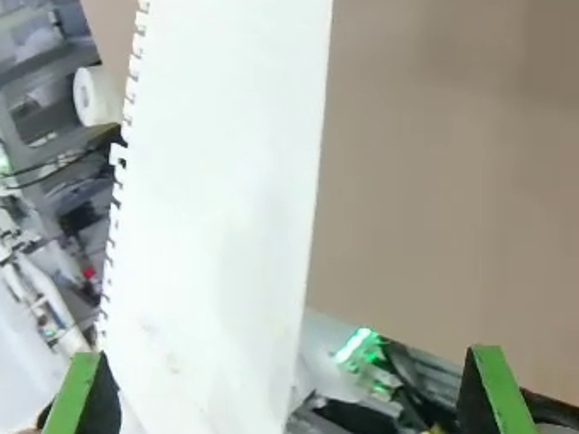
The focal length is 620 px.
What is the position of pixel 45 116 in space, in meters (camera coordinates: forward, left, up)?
(2.212, 0.932, 0.377)

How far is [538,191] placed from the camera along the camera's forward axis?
395mm

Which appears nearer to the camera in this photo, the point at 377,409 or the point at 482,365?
the point at 482,365

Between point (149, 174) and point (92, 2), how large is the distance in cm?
60.1

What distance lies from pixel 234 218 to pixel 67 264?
9.646ft

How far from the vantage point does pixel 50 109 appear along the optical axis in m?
2.24

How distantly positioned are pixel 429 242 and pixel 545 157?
0.490 feet

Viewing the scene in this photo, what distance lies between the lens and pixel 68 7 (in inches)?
108.84

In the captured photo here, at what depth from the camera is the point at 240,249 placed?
7.10 inches

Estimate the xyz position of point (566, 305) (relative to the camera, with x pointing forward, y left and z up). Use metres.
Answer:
(0.427, -0.206, -0.067)

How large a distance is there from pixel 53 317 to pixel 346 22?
227.0 cm

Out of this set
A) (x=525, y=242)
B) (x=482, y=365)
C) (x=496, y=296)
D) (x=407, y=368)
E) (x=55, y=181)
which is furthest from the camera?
(x=55, y=181)

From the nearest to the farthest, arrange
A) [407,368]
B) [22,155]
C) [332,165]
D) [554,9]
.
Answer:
[554,9] < [332,165] < [407,368] < [22,155]

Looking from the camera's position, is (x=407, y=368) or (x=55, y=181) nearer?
(x=407, y=368)

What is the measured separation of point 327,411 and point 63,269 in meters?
2.09

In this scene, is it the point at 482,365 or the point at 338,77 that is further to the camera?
the point at 338,77

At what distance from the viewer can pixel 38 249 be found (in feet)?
8.56

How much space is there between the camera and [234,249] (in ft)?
0.60

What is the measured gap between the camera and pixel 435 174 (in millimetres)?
461

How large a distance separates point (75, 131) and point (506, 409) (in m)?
2.34

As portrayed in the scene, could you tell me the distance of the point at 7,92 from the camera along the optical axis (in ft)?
6.81

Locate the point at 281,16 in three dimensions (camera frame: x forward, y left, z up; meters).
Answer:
(0.154, 0.003, 0.051)

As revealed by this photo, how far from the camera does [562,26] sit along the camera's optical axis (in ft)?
1.05
